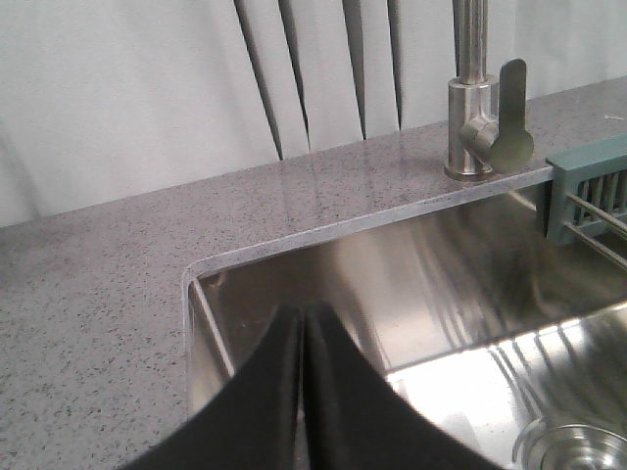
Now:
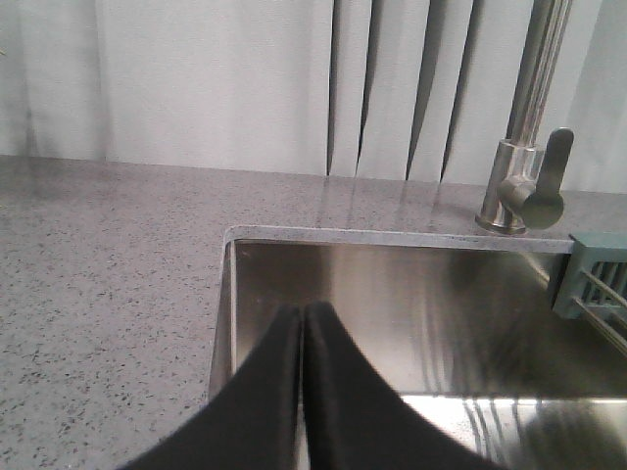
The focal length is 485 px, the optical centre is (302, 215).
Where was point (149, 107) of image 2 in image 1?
[64, 148]
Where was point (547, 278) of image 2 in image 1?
[534, 209]
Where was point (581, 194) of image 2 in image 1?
[549, 98]
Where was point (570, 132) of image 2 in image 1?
[521, 61]
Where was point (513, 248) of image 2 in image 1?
[491, 193]
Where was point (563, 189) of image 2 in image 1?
[529, 99]
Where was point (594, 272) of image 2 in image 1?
[580, 192]
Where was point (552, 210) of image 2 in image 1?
[521, 145]
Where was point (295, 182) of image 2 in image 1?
[247, 181]
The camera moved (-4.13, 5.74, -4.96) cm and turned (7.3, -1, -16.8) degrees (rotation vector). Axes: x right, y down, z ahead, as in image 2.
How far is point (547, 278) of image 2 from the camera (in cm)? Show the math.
Match in image 1: (534, 209)
Lens distortion: small
Corrected for the turn = (534, 209) rotated by (-7.3, 1, 16.8) degrees = (531, 341)
Disparity in y = 341 - 278 = 63 px
Pixels from centre = 341 - 215 = 126 px
Depth = (focal length × move down - pixels from centre × move ahead) / disparity = (485 × 5.74 - 126 × (-4.96)) / 63 = (2783.9 - (-624.96)) / 63 = 3408.86 / 63 = 54.1 cm
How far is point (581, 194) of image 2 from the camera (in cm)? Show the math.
Match in image 1: (549, 98)
Lens distortion: small
Corrected for the turn = (549, 98) rotated by (-7.3, 1, 16.8) degrees = (571, 237)
Disparity in y = 237 - 194 = 43 px
Pixels from centre = 237 - 215 = 22 px
Depth = (focal length × move down - pixels from centre × move ahead) / disparity = (485 × 5.74 - 22 × (-4.96)) / 43 = (2783.9 - (-109.12)) / 43 = 2893.02 / 43 = 67.3 cm
